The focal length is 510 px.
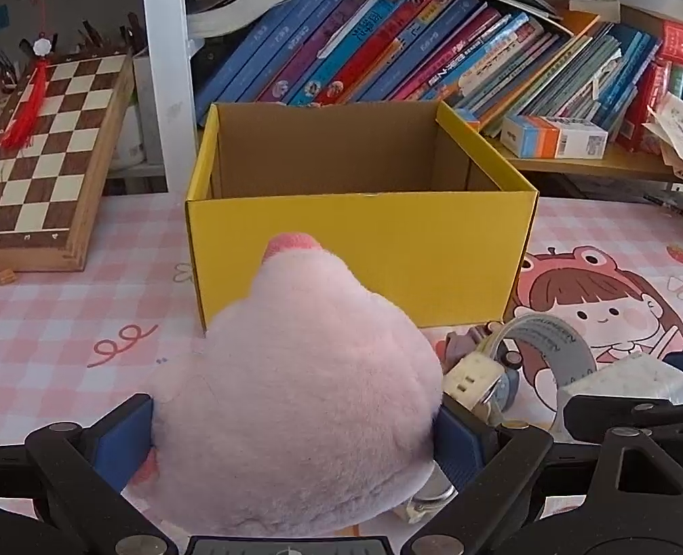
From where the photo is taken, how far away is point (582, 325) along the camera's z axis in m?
0.40

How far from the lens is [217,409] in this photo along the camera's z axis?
115 millimetres

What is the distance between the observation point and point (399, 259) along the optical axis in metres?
0.35

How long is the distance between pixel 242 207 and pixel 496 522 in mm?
265

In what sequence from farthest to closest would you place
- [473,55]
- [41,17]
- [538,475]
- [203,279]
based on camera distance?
1. [41,17]
2. [473,55]
3. [203,279]
4. [538,475]

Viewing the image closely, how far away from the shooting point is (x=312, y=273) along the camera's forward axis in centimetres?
13.2

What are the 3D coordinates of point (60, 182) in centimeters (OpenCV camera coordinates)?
(-26.3, -9.1, 41.9)

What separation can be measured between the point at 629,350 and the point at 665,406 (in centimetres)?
27.0

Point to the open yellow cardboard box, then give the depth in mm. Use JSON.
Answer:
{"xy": [359, 243], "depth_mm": 334}

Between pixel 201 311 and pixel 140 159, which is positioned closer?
pixel 201 311

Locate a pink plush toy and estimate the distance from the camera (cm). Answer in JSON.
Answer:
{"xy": [296, 391], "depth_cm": 11.4}

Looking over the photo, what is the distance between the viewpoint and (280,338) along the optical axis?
0.12 m

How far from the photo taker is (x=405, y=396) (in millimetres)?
120

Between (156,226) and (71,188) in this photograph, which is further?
(156,226)

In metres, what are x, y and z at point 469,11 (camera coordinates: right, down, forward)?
(0.162, -0.320, 0.542)

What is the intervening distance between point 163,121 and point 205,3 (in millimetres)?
155

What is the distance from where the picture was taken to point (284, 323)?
0.12m

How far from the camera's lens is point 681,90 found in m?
0.66

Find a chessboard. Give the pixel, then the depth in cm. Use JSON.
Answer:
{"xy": [45, 168], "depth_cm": 42.5}

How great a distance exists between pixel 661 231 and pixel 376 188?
1.225 ft
